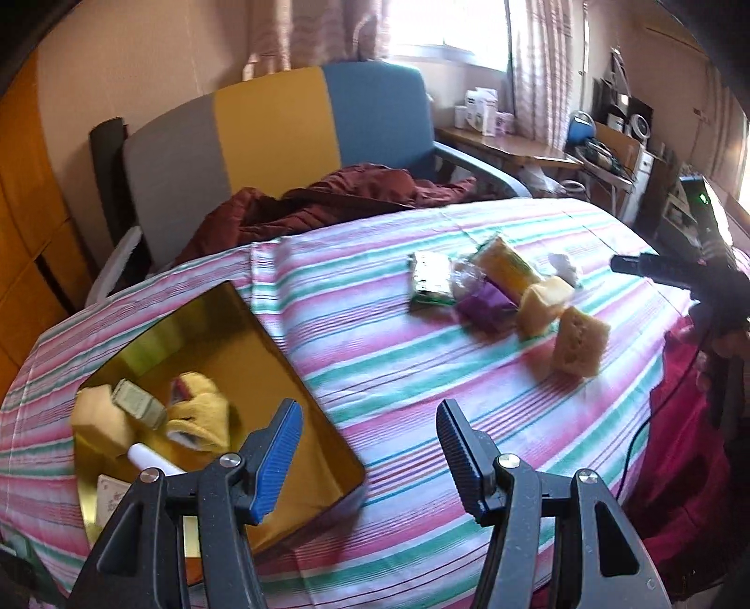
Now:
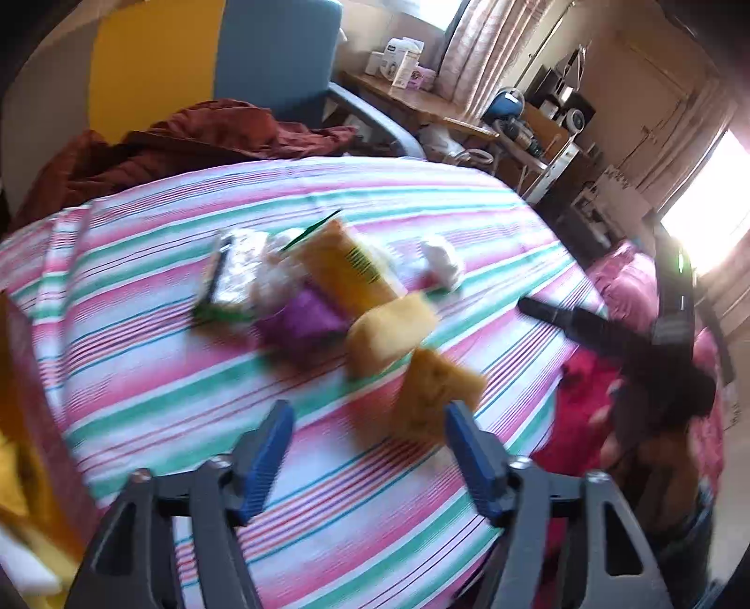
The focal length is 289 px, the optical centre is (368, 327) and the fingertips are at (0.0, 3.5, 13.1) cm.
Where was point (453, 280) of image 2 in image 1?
[576, 278]
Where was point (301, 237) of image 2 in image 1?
[476, 252]
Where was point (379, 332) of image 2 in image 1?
[541, 294]
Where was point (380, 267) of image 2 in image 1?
[529, 266]
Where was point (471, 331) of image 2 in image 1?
[594, 312]
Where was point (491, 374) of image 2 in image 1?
[613, 339]
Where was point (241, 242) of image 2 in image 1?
[431, 259]
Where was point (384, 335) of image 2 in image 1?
[544, 296]
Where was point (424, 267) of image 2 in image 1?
[554, 273]
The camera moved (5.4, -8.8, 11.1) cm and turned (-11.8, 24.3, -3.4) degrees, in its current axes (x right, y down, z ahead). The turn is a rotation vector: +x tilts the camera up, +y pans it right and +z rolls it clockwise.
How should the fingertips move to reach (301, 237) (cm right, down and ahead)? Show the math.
Match in image 1: (476, 252)
Lens distortion: too large to triangulate
Depth: about 22.3 cm
Right of the camera: about -5.5 cm
Down from the camera: about -7.3 cm
Offset = (right, down, depth) - fingertips = (-5.5, -7.3, 22.3) - (0.0, 3.5, 13.1) = (-5.5, -10.8, 9.2) cm
Between the fingers? no
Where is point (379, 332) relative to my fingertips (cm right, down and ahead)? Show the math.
Match in image 1: (541, 294)
Lens distortion: noticeable, but triangulation still works here
With the camera's turn undone = (541, 294) rotated by (11.8, -24.3, 3.4) degrees = (408, 246)
Parallax in y = 246 - 332 = -86 px
Pixels from centre = 246 - 327 = -81 px
Depth = (focal length * move down - pixels from centre * move ahead) / parallax = (289 * (-8.8) - (-81) * 11.1) / (-86) = (-2543.2 - (-899.1)) / (-86) = -1644.1 / (-86) = 19.1 cm
Right of the camera = (x - centre x) * depth / focal length = (379 - 368) * 19.1 / 289 = 0.7 cm
Down from the camera = (y - centre y) * depth / focal length = (332 - 327) * 19.1 / 289 = 0.3 cm
Offset = (right, down, depth) - fingertips = (0.7, 0.3, 19.1) - (0.0, 3.5, 13.1) = (0.7, -3.2, 6.0) cm
Between the fingers? no
